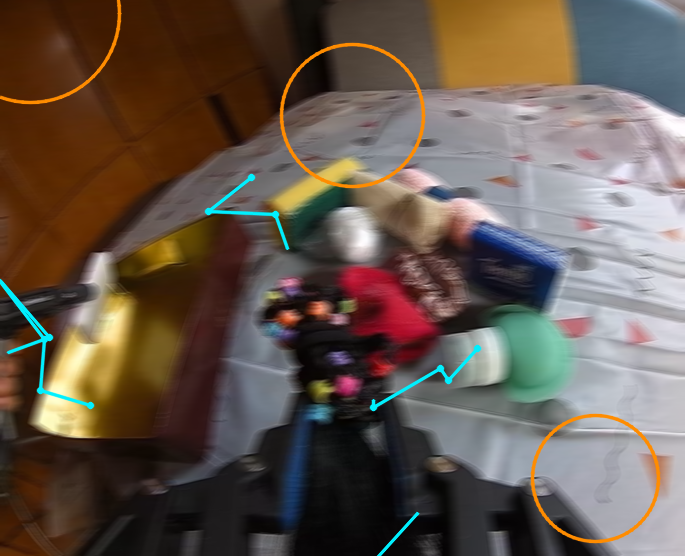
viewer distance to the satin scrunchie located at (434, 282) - 24.4 centimetres.
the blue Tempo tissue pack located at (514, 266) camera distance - 19.7 centimetres.
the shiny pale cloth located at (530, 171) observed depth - 34.0 centimetres.
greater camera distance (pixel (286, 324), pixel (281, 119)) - Pixel (281, 119).
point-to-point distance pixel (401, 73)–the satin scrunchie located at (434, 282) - 84.5 centimetres.
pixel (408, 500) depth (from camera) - 6.1 centimetres.
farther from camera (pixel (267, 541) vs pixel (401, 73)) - Pixel (401, 73).
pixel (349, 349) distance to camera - 12.4 centimetres.
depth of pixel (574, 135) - 38.8 centimetres.
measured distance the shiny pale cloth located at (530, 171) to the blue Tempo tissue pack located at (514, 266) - 22.6 centimetres.
